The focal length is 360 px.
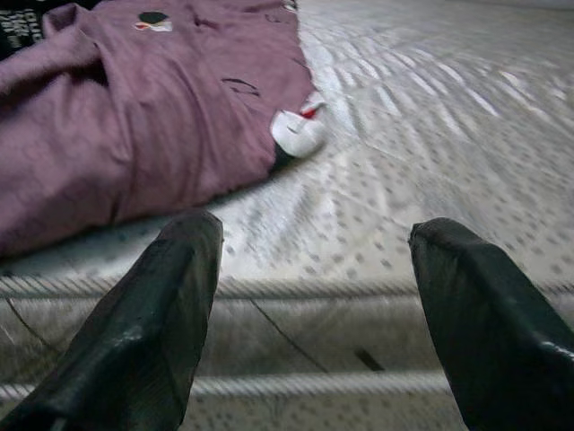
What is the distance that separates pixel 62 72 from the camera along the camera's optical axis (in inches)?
9.38

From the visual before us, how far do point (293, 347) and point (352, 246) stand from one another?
88 millimetres

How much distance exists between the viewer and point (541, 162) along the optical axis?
1.373ft

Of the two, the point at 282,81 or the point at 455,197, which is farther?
the point at 282,81

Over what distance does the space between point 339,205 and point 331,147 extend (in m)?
0.103

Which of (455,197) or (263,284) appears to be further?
(455,197)

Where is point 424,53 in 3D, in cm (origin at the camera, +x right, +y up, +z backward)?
(28.0, 32.3, -74.7)

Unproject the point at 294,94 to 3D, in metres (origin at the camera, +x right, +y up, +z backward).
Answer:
(0.008, 0.136, -0.424)

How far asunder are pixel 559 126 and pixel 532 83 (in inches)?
7.32

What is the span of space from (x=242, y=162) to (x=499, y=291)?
0.269m

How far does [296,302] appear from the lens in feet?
0.809

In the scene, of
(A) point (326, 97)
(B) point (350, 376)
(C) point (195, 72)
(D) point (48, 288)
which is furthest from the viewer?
(A) point (326, 97)

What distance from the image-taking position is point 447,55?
2.454 feet

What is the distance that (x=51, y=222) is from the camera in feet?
0.739

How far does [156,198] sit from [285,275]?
107 millimetres

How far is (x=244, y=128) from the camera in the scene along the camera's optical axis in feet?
1.092

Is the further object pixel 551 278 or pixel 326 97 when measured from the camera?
pixel 326 97

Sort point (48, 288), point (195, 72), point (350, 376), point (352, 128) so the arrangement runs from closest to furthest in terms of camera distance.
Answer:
point (48, 288) → point (350, 376) → point (195, 72) → point (352, 128)

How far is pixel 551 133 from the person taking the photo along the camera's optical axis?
484 mm

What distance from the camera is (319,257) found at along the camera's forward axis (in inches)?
10.81

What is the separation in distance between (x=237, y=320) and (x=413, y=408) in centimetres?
16.4

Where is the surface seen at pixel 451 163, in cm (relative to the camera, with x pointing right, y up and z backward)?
(18.0, 5.3, -40.1)

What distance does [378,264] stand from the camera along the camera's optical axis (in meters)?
0.274
